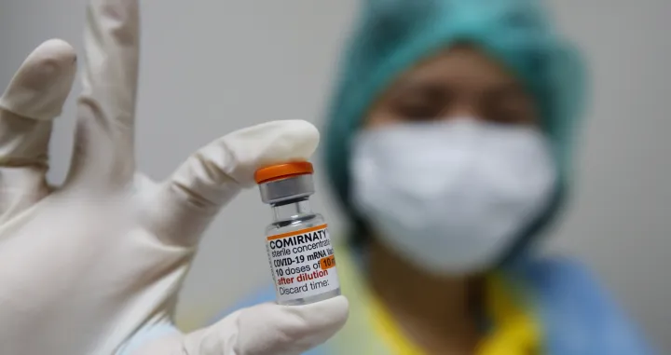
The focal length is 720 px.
The depth of the glass vial at (297, 236) is 0.179 metres.
In this image, the depth of the orange vial cap at (282, 171) is roughly 0.183 metres.
Measured from the camera, the vial label is 0.179 metres away.
Of the two, the spot at (115, 305) and the spot at (304, 238), the one nearest the camera is the spot at (304, 238).
The spot at (50, 238) is at a depth of 0.203 metres.
In camera coordinates, the spot at (66, 292) has a depth of 0.203 metres.
